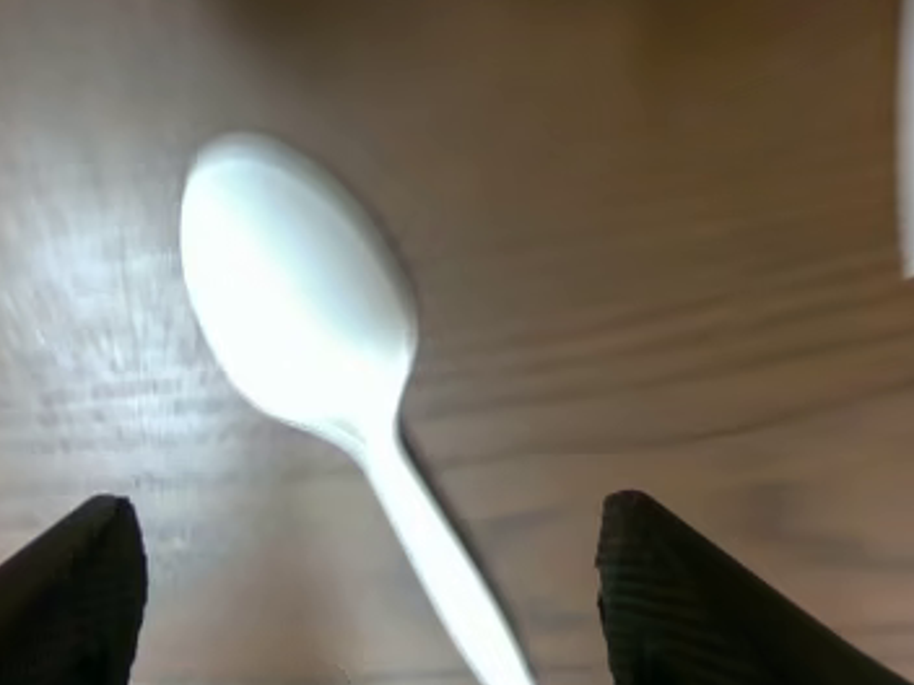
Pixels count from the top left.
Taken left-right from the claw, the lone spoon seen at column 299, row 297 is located 0.4 inches to the left.
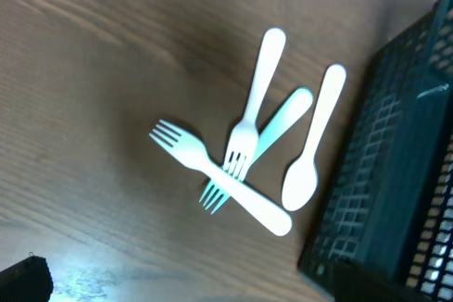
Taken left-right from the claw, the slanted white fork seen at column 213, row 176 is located 0.9 inches to the right.
